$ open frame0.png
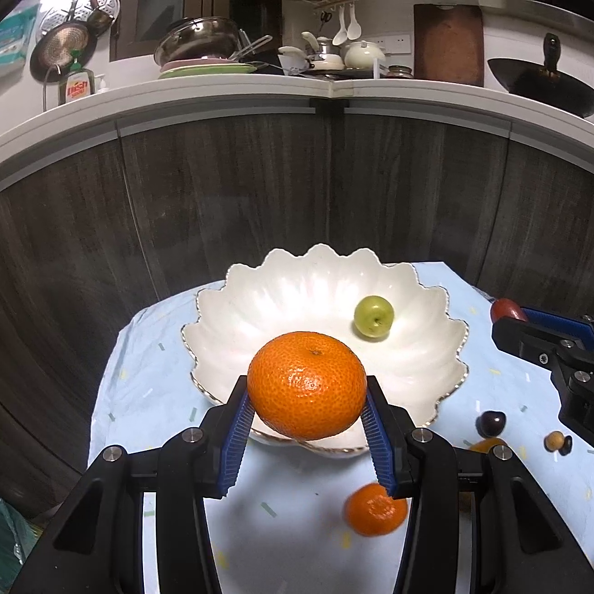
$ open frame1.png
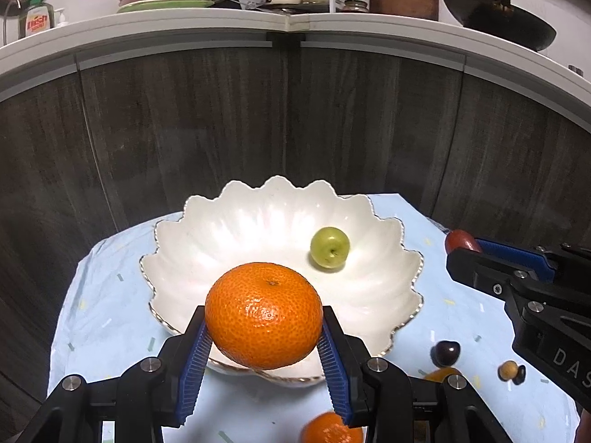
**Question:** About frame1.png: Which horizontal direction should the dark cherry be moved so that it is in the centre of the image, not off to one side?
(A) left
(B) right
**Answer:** (A) left

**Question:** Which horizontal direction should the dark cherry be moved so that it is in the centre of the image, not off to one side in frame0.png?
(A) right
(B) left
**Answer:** (B) left

